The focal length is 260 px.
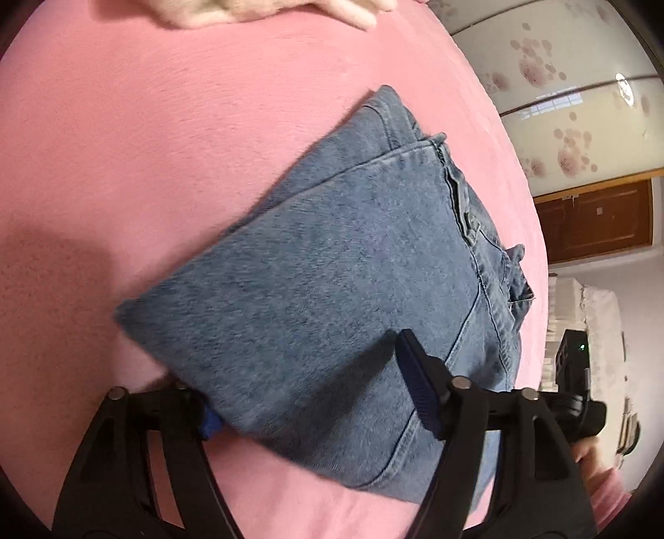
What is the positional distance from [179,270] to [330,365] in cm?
6.6

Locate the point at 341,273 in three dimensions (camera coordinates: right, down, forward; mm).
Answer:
(5, 2, 106)

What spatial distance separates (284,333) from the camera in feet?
0.287

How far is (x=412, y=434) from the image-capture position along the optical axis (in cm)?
11.5

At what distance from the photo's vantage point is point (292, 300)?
91 mm

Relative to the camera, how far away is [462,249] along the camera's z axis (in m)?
0.175

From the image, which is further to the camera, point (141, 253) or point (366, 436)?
point (366, 436)

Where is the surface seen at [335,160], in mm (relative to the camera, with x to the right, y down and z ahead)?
(3, -51, 114)

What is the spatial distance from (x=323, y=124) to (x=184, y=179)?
0.078m

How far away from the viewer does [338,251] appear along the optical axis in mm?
106

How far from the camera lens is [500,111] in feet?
4.548

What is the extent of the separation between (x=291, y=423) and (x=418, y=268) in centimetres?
10.3

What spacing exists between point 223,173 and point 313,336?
0.071m

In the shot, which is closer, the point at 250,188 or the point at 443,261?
the point at 250,188

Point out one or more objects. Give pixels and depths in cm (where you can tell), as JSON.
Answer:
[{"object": "blue denim garment", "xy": [353, 257], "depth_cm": 11.1}, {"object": "pink bed sheet", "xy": [165, 145], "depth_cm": 7.1}, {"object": "flowered wardrobe", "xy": [560, 103]}, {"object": "brown door", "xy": [601, 224]}, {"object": "cream cloth", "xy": [270, 10]}]

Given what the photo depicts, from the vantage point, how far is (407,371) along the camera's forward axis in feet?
0.325

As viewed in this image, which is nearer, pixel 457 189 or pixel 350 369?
pixel 350 369

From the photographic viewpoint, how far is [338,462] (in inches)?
3.55
